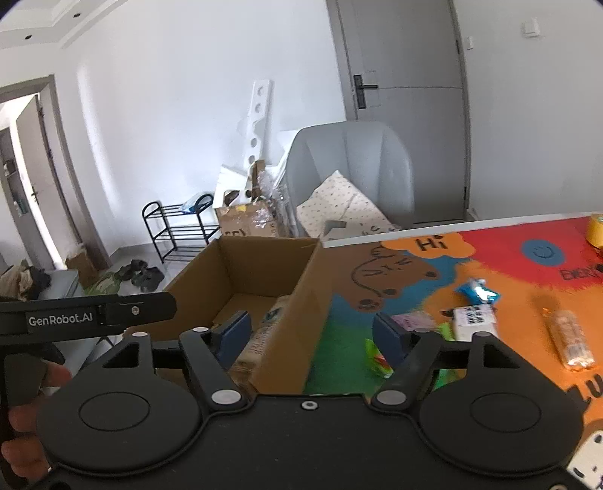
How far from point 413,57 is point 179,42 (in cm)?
165.7

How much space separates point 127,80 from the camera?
160.5 centimetres

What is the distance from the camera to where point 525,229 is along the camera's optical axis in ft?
1.500

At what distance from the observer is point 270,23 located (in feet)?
4.643

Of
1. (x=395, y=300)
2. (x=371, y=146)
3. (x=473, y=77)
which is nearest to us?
(x=395, y=300)

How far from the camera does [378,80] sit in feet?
5.163

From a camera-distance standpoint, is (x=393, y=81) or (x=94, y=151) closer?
(x=393, y=81)

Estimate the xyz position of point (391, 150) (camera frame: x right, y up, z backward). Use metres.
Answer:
(0.303, 0.367, -0.978)

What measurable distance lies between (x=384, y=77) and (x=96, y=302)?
1951mm

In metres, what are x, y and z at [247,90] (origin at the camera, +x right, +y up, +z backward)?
(-0.427, 1.078, -1.664)

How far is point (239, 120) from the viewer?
5.816 ft

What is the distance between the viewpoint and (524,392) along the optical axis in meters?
0.047

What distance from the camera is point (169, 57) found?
60.38 inches

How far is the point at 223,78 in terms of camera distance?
1625mm

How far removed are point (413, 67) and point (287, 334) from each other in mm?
1938

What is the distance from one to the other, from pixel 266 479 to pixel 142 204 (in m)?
2.632

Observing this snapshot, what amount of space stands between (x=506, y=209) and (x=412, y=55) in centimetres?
115.5

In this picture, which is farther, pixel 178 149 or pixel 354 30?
pixel 178 149

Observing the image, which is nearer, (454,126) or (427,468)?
(427,468)

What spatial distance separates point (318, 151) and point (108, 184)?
2190 mm

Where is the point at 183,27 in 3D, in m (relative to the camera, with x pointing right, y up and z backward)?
(-0.922, 1.618, -1.412)

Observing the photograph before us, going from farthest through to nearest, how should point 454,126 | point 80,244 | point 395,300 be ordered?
point 80,244
point 454,126
point 395,300

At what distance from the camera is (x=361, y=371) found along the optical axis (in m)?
0.282
